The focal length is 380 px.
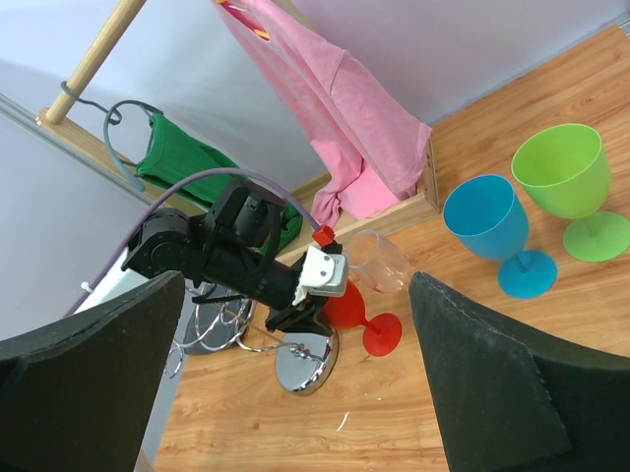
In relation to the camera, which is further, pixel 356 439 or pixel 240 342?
pixel 240 342

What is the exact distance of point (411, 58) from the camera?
76.5 cm

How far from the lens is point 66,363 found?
7.9 centimetres

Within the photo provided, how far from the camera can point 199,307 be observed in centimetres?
104.4

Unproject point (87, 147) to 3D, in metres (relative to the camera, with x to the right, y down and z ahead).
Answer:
(-0.471, -0.181, 0.794)

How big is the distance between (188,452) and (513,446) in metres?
0.896

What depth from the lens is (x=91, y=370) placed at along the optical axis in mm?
88

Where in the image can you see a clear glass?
[379, 258]

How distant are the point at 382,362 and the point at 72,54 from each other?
920mm

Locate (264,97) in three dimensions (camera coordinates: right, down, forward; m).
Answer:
(-0.110, -0.311, 0.878)

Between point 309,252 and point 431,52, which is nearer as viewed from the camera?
point 309,252

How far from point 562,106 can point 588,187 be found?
1.090 feet

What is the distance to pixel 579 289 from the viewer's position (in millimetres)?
464

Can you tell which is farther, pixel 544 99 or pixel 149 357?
pixel 544 99

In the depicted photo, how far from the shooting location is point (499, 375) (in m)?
0.081

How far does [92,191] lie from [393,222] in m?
0.847

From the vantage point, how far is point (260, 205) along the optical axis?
423mm

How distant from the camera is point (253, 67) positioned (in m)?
0.823
